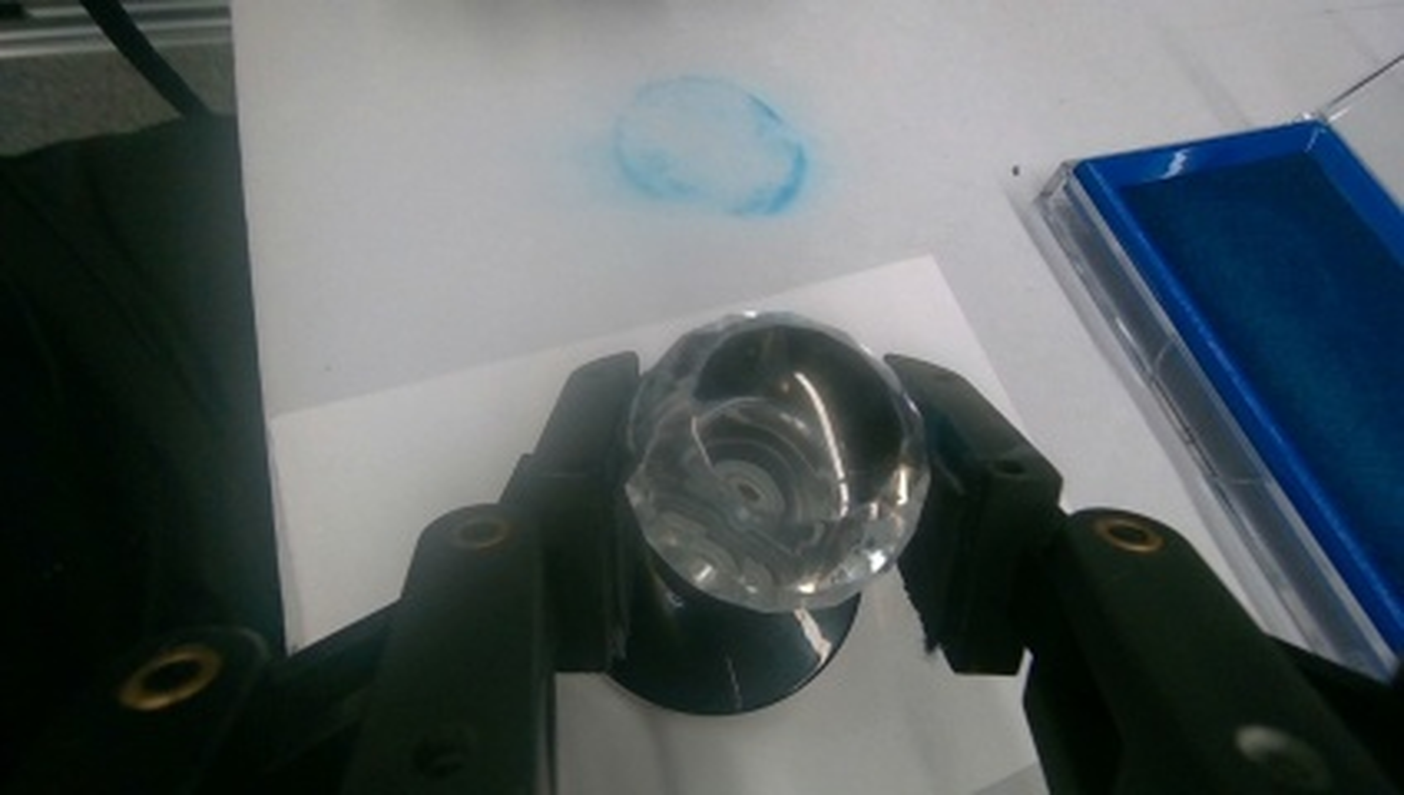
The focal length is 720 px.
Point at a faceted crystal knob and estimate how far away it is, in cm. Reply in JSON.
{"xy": [776, 438], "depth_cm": 8.8}
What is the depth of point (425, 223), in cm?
15.9
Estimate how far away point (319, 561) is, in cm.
12.7
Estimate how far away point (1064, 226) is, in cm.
18.2
